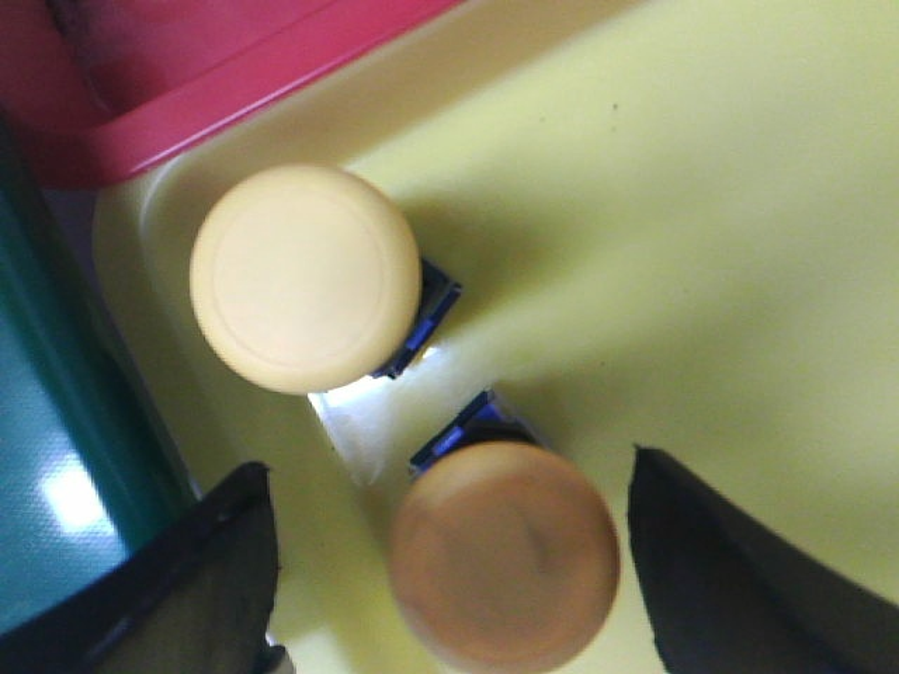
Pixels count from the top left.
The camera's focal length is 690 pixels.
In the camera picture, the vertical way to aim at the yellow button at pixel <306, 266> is up.
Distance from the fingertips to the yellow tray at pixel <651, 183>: 4.4 inches.
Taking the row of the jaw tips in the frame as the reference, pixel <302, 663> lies below it.
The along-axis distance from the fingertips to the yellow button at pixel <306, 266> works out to 0.5 inches.
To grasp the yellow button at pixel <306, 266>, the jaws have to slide left.
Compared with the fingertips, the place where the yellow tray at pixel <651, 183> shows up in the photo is higher.
